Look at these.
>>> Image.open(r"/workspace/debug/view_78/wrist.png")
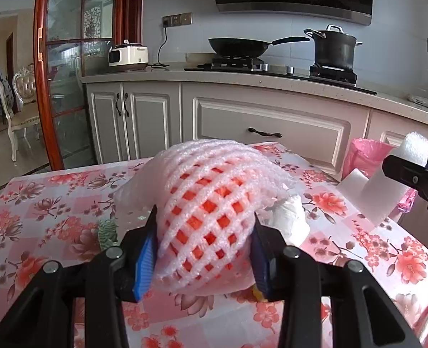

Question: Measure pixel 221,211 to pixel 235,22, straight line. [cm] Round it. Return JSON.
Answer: {"estimate_cm": 139}

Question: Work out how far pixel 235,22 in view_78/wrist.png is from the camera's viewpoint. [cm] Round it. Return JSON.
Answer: {"estimate_cm": 112}

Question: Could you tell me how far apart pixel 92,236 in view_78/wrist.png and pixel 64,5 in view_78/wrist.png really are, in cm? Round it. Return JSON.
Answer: {"estimate_cm": 156}

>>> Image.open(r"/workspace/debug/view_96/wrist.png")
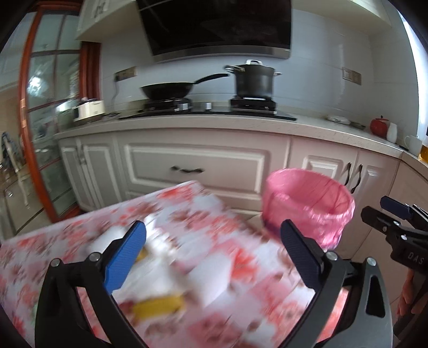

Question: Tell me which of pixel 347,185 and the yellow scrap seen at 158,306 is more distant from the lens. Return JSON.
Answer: {"estimate": "pixel 347,185"}

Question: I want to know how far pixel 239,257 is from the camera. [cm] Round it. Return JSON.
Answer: {"estimate_cm": 27}

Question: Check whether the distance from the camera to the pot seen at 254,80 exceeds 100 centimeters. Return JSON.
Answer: {"estimate": false}

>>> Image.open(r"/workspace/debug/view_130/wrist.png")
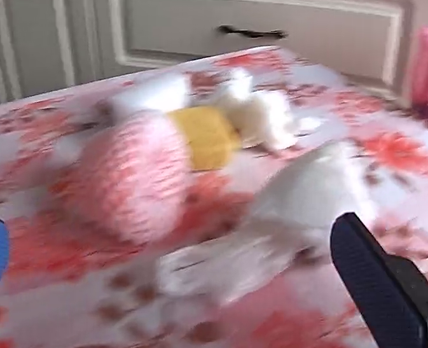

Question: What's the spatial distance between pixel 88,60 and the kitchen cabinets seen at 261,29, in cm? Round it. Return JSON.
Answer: {"estimate_cm": 43}

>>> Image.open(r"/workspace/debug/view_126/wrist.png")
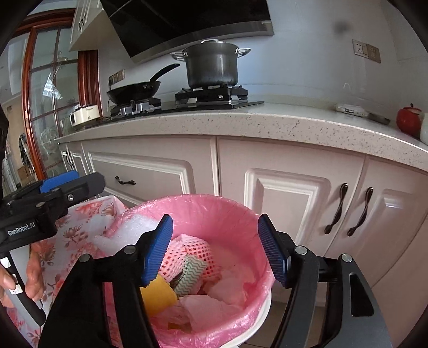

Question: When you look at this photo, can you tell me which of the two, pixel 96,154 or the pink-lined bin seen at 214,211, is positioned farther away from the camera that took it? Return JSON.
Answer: {"estimate": "pixel 96,154"}

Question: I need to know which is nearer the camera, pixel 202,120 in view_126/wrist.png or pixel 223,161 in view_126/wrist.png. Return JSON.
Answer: {"estimate": "pixel 202,120 in view_126/wrist.png"}

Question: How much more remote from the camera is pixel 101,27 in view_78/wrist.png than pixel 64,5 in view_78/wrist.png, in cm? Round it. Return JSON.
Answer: {"estimate_cm": 35}

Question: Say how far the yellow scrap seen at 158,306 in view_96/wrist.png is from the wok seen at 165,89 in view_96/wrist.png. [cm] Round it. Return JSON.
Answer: {"estimate_cm": 83}

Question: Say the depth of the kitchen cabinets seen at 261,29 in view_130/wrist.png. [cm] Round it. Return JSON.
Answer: {"estimate_cm": 71}

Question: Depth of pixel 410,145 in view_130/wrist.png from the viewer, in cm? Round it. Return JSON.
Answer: {"estimate_cm": 37}

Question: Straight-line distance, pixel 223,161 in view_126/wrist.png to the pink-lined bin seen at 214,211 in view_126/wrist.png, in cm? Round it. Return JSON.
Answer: {"estimate_cm": 10}

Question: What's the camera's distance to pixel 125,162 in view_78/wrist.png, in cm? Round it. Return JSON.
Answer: {"estimate_cm": 52}

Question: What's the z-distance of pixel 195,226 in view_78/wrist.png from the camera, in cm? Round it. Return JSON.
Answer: {"estimate_cm": 10}

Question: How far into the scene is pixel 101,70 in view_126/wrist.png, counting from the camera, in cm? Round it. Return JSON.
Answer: {"estimate_cm": 108}

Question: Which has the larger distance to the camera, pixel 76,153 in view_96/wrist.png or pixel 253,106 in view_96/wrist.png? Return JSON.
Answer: {"estimate": "pixel 76,153 in view_96/wrist.png"}

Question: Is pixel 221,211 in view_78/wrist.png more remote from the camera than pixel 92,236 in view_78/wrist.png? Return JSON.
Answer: {"estimate": false}

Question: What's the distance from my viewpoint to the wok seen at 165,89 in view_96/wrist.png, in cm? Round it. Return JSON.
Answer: {"estimate_cm": 71}

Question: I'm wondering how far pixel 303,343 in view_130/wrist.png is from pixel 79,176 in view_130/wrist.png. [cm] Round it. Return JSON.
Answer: {"estimate_cm": 18}

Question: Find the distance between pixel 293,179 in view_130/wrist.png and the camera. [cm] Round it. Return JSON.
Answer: {"estimate_cm": 23}

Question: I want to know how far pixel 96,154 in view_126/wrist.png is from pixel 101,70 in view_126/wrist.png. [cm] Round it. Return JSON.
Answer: {"estimate_cm": 125}

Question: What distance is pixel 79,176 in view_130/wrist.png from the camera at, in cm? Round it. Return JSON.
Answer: {"estimate_cm": 25}

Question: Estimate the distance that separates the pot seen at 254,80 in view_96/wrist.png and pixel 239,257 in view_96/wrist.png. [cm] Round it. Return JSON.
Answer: {"estimate_cm": 67}

